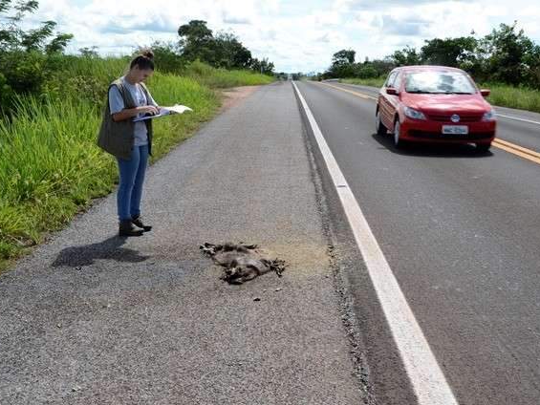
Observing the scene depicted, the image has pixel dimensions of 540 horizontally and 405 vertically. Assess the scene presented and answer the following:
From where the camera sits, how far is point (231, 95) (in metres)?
30.9

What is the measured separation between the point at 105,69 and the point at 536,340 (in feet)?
51.8

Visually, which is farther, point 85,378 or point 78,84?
point 78,84

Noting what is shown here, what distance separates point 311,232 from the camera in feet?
17.8

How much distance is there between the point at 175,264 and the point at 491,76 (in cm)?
3983

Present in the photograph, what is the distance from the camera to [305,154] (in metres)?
10.3

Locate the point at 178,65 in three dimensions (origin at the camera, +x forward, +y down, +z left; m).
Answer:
(27.52, -6.37, 4.26)

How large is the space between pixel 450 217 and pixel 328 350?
339 cm

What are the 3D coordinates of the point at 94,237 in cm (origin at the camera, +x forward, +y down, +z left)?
(535, 32, 159)

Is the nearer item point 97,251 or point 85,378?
point 85,378

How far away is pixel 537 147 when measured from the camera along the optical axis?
11.7 m

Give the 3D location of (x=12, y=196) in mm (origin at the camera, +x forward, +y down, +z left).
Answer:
(6163, -65, 2685)

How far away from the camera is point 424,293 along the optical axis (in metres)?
4.06

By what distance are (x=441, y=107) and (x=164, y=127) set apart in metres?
5.52

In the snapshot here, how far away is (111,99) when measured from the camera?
5.04m

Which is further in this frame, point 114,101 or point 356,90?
point 356,90

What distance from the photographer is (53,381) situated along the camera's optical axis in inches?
114

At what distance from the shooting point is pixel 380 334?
3395 mm

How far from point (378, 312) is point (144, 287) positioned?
63.5 inches

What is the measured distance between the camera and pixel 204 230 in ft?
18.0

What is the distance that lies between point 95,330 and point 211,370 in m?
0.88

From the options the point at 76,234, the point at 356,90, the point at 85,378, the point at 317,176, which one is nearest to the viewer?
the point at 85,378

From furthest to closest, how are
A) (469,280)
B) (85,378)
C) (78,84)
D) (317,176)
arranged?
(78,84) > (317,176) > (469,280) > (85,378)
